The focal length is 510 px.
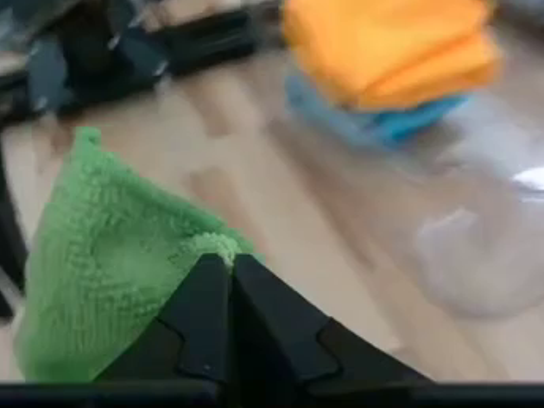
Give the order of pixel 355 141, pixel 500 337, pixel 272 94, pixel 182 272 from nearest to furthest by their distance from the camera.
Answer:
pixel 182 272 → pixel 500 337 → pixel 355 141 → pixel 272 94

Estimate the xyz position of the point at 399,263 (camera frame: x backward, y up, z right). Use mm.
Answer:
(-316, -34, 72)

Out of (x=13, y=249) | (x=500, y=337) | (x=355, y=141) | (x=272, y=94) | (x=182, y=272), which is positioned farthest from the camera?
(x=272, y=94)

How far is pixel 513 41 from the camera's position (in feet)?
1.56

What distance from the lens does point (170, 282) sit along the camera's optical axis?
0.340 ft

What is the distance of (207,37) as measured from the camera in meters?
0.49

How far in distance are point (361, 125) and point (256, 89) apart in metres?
0.12

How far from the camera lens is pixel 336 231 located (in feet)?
1.09

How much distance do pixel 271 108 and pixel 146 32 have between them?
14.9 centimetres

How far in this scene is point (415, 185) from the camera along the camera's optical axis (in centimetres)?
35.9

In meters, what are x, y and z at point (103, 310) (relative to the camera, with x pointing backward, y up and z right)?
(-0.102, -0.022, -0.035)

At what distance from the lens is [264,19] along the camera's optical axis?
0.51 metres

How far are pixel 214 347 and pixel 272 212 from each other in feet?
0.92

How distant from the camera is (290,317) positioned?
0.08 metres

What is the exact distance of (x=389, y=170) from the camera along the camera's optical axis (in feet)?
1.22

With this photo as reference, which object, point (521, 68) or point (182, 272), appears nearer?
point (182, 272)

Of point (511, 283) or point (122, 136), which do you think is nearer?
point (511, 283)

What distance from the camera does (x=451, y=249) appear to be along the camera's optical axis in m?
0.32

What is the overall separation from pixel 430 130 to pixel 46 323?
1.127ft

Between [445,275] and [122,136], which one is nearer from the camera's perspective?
[445,275]

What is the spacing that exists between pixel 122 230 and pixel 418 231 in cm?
25.6

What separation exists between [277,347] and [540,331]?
255 millimetres

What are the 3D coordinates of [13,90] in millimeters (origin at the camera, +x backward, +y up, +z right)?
(-432, 103, -235)
